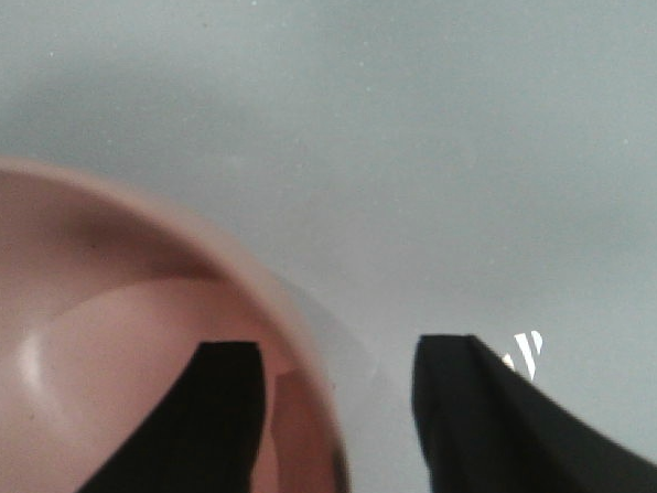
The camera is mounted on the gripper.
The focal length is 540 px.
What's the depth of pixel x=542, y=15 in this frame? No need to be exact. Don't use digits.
fifteen centimetres
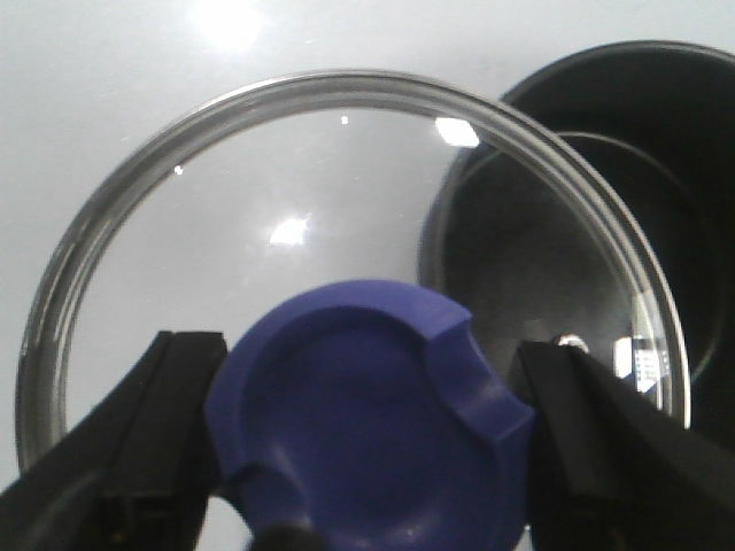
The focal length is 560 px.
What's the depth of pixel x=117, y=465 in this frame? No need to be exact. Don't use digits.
eight centimetres
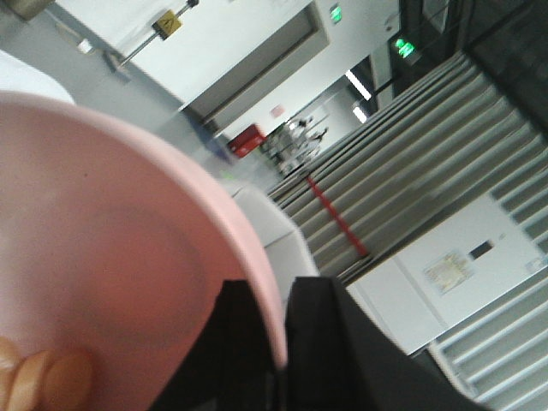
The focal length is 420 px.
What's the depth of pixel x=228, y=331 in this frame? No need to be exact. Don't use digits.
nine centimetres
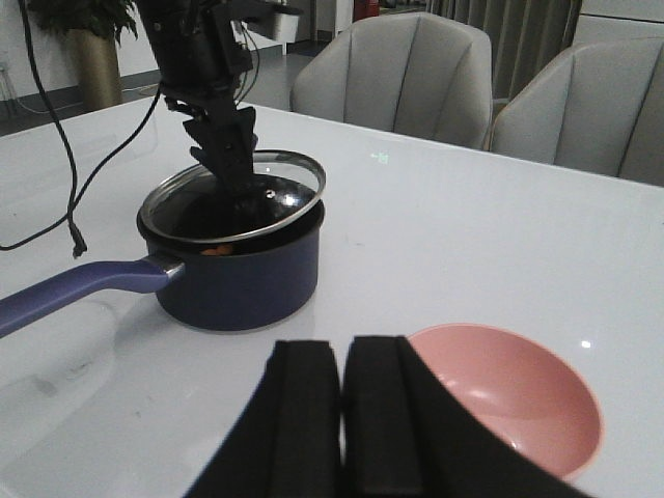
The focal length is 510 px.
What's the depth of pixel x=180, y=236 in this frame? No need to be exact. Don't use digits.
forty-two centimetres
